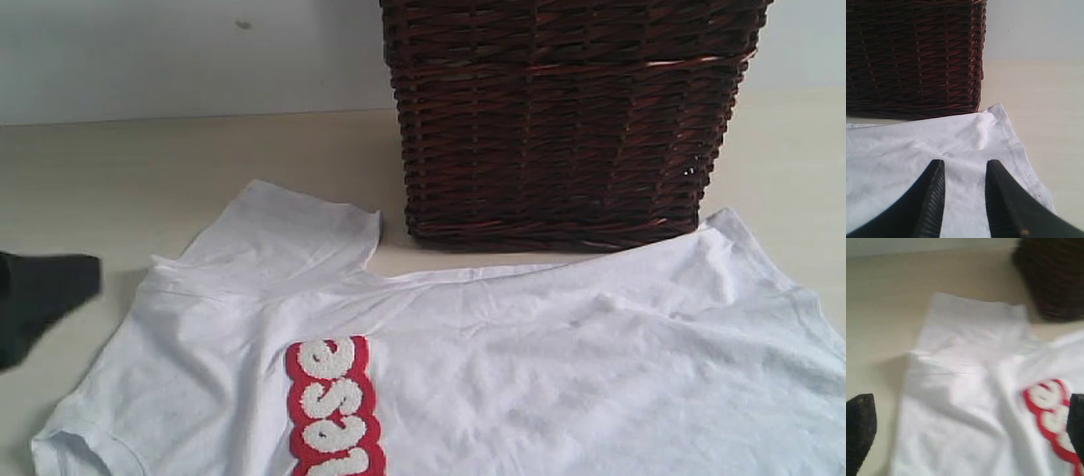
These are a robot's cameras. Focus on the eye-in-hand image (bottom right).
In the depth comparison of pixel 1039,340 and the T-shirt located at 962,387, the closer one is the T-shirt located at 962,387.
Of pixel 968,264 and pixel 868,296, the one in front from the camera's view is pixel 868,296.
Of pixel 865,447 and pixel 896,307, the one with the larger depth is pixel 896,307.
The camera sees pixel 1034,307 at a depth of 0.47 m.
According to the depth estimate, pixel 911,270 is 0.51 m from the camera.
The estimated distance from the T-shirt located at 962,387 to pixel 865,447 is 0.23 m.
